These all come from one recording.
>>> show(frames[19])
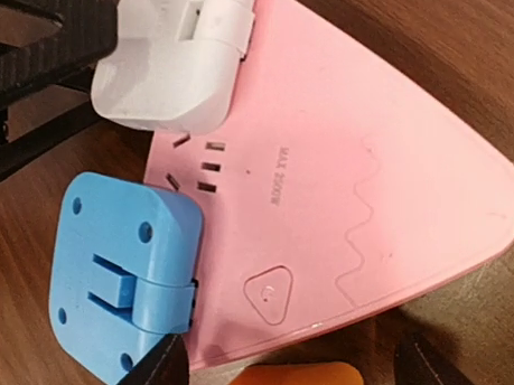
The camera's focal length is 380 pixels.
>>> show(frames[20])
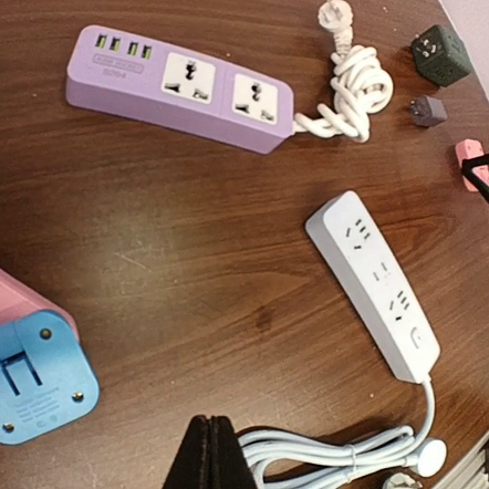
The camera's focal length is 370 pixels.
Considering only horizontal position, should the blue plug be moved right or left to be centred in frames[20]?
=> Right
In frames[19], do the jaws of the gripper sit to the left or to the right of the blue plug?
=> Right
